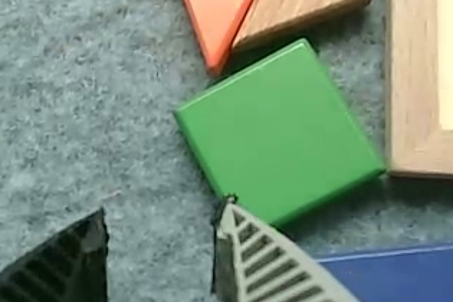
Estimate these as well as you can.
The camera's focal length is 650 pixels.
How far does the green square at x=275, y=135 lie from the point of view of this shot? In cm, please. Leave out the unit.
14.5

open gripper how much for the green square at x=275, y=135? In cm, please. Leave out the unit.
3.4

